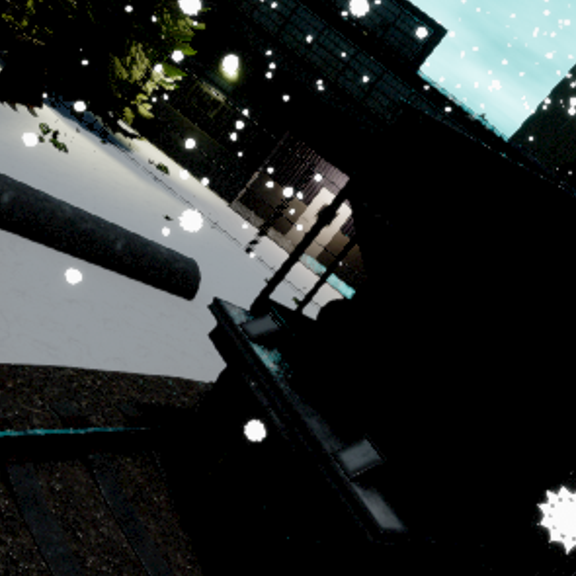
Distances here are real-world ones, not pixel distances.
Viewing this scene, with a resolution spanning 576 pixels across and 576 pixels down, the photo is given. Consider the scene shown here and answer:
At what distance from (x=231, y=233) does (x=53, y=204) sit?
9729 mm

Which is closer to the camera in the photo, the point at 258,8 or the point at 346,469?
the point at 346,469

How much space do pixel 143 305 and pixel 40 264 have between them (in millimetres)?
1797

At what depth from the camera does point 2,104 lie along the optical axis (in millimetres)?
12148

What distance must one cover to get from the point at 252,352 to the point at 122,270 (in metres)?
4.63

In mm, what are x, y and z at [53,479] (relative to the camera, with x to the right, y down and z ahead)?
(-1897, 1492, 5297)

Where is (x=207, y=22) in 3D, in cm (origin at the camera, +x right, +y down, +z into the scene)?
(-292, -960, 2123)

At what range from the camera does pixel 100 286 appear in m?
9.20

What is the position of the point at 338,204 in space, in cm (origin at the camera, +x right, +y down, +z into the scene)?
(54, -94, 673)

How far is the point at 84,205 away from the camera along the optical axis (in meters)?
11.6

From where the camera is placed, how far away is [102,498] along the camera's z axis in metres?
5.53

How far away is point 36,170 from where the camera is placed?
11.4 metres

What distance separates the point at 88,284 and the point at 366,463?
17.2ft

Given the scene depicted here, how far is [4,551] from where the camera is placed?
14.7ft

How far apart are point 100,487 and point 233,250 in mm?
11623

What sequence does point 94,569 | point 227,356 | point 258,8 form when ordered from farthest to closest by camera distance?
point 258,8 → point 227,356 → point 94,569

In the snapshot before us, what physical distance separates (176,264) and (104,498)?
19.1 feet

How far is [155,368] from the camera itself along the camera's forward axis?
8322 millimetres

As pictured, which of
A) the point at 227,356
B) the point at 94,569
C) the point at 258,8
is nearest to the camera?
the point at 94,569

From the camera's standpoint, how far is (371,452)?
5407 millimetres

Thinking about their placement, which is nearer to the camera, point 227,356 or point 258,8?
point 227,356

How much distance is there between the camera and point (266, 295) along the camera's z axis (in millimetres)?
6989
